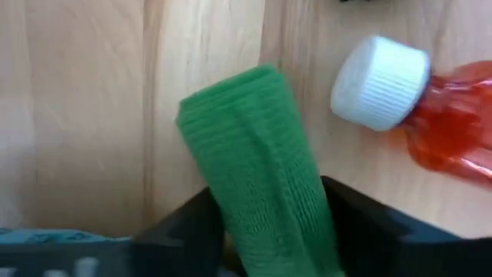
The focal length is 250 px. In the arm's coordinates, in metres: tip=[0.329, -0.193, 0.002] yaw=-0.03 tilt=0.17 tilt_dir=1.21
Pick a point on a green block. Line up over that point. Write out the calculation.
Green block: pixel (261, 177)
Where the gripper would land: (271, 184)
Offset right in the image ~ -0.007 m
Offset up in the image ~ 0.014 m
Image right, in the arm's axes = (cos(yaw), sin(yaw)) = (cos(-0.03), sin(-0.03)) = (1.000, -0.030)
Image up, in the arm's axes = (-sin(yaw), cos(yaw)) = (0.030, 1.000)
Move = offset right * image right + offset up * image up = -0.007 * (1.000, -0.030) + 0.014 * (0.030, 1.000) = (-0.007, 0.014) m
Goal = tip + move = (0.329, -0.193) + (-0.007, 0.014) = (0.322, -0.179) m
Distance to move = sqrt((-0.007)**2 + 0.014**2) = 0.016 m
Already lined up (within 0.02 m)? 0.016 < 0.02, so yes
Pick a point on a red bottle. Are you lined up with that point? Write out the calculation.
Red bottle: pixel (430, 115)
Where the gripper would land: (271, 184)
Offset right in the image ~ 0.057 m
Offset up in the image ~ 0.031 m
Image right, in the arm's axes = (cos(yaw), sin(yaw)) = (cos(-0.03), sin(-0.03)) = (1.000, -0.030)
Image up, in the arm's axes = (-sin(yaw), cos(yaw)) = (0.030, 1.000)
Move = offset right * image right + offset up * image up = 0.057 * (1.000, -0.030) + 0.031 * (0.030, 1.000) = (0.058, 0.029) m
Goal = tip + move = (0.329, -0.193) + (0.058, 0.029) = (0.387, -0.164) m
Distance to move = sqrt(0.058**2 + 0.029**2) = 0.065 m
Lined up (within 0.02 m)? 0.065 >= 0.02, so no
